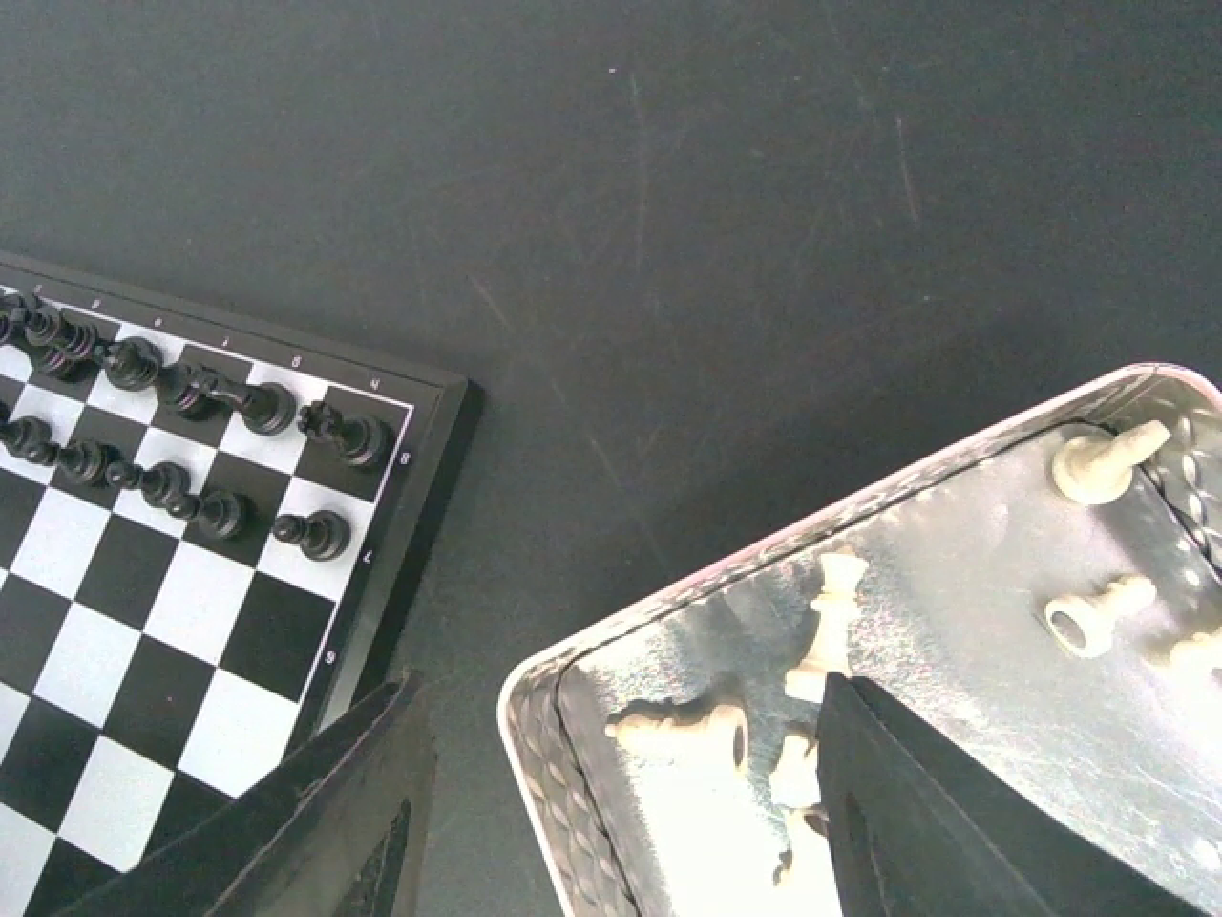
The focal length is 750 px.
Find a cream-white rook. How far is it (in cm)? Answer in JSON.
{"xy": [1093, 467], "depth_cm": 17.8}
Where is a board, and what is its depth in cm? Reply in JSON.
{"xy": [172, 658], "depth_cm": 23.3}
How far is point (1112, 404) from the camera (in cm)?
18.1
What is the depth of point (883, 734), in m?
0.073
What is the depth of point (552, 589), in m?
0.226
